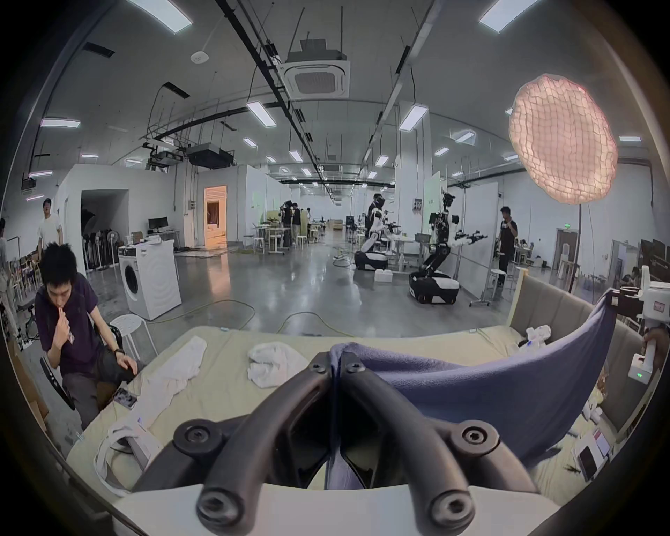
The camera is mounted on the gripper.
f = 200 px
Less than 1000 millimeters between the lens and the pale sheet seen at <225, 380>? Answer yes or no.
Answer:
yes
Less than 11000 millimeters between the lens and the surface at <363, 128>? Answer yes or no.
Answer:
yes
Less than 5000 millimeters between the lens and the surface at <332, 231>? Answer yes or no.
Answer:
no
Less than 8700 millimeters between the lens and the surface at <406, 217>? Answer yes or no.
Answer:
yes
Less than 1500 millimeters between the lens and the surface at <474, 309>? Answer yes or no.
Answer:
no
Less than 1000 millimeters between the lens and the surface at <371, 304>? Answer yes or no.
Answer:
no
